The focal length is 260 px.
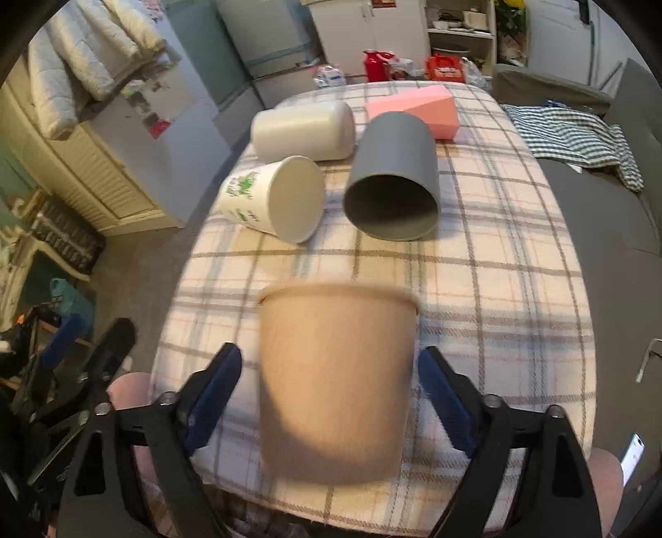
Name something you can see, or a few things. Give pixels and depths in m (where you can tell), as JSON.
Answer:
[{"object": "grey cup", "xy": [393, 178]}, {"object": "pale cup", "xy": [305, 130], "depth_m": 0.224}, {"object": "pink faceted cup", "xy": [413, 110], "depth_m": 0.215}, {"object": "plaid tablecloth", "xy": [497, 298], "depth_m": 0.159}]

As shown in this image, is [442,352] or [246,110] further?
[246,110]

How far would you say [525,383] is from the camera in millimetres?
126

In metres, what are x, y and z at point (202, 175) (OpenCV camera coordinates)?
(-0.721, -0.572, 1.208)

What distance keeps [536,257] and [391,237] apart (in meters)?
0.129

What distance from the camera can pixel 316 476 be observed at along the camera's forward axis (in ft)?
0.264

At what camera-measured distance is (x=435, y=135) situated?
0.237m

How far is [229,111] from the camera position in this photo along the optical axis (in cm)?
132.9

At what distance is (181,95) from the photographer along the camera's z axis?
918 millimetres

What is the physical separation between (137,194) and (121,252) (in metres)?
0.514

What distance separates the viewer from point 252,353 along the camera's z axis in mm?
187

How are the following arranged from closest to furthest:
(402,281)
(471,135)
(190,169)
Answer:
1. (402,281)
2. (471,135)
3. (190,169)

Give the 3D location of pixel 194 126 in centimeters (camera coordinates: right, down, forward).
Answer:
(-75.3, -83.3, 107.3)

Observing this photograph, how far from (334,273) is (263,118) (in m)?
0.192

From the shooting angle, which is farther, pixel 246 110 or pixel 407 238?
pixel 246 110

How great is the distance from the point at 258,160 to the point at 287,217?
175 millimetres

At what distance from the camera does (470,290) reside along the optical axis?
16.8cm

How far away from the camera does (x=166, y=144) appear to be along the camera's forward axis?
3.044 ft
